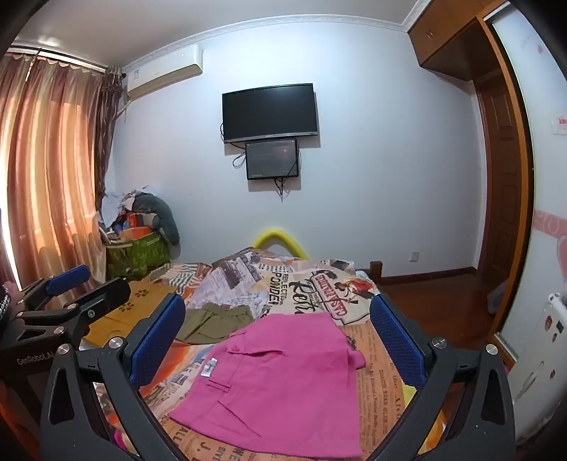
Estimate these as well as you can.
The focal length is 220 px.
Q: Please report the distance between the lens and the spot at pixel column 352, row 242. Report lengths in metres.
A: 1.746
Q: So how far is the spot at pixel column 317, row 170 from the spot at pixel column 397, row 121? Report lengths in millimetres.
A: 839
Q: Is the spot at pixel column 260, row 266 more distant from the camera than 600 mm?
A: yes
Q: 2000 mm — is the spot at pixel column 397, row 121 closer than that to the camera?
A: yes
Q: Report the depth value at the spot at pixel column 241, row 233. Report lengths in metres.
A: 1.827
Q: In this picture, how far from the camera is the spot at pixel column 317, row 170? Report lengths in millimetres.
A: 1632
